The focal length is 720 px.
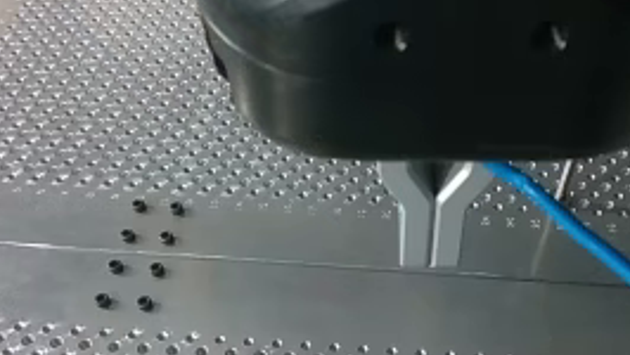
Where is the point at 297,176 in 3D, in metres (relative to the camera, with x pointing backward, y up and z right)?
(-0.607, 0.001, -0.015)

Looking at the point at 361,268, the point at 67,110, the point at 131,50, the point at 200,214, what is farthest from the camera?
the point at 131,50

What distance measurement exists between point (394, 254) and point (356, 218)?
4.7cm

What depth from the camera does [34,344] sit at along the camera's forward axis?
50.7cm

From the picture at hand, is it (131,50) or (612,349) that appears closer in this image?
(612,349)

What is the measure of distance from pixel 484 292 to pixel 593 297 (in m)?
0.080

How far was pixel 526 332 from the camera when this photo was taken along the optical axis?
49.3 centimetres

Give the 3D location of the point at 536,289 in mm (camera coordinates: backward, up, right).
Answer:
(-518, -83, 164)

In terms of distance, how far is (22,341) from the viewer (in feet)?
1.673

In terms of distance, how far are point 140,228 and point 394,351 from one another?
0.223 metres

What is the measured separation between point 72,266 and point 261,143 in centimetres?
18.6

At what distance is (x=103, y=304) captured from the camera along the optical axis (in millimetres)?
524

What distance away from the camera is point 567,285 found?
1.701 feet

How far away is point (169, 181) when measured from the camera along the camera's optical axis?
0.610 metres

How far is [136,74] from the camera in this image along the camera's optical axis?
707 mm

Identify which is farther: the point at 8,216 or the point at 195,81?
the point at 195,81

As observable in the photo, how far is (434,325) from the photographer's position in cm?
50.1

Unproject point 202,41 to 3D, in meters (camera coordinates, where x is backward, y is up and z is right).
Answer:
(-0.742, 0.136, -0.111)

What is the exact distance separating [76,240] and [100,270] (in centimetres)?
3.8

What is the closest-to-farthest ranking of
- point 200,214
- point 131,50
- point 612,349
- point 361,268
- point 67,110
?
point 612,349
point 361,268
point 200,214
point 67,110
point 131,50

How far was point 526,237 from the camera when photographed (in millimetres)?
551

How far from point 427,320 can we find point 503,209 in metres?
0.125

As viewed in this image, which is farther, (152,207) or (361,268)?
(152,207)
